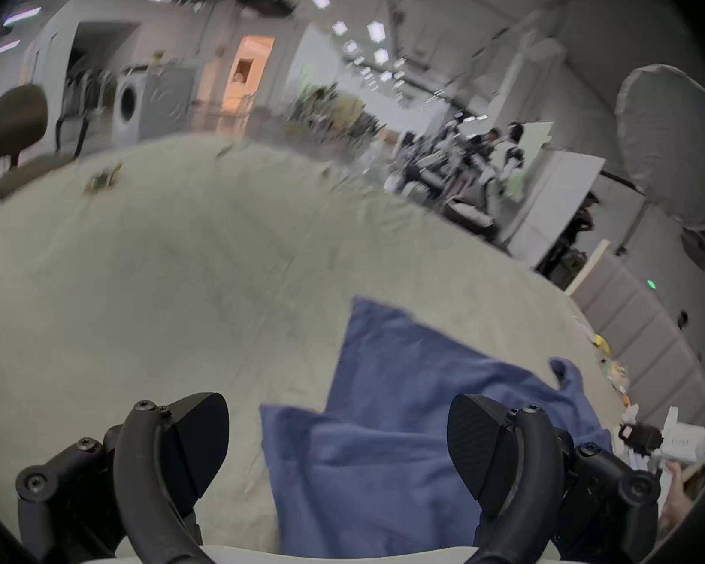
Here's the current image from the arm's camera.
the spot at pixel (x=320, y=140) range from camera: 467 centimeters
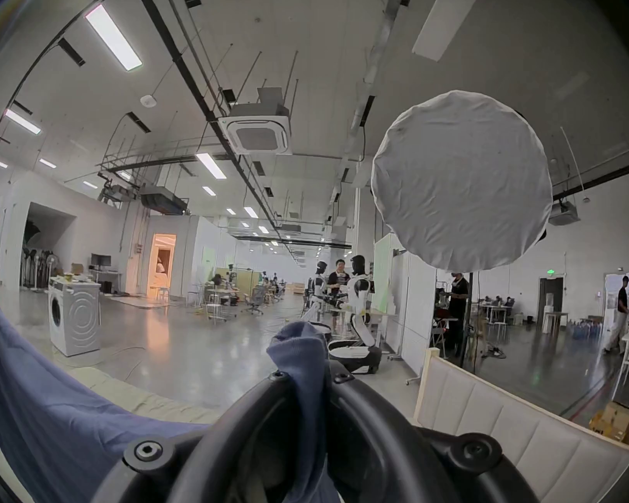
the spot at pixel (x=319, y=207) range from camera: 843 centimeters
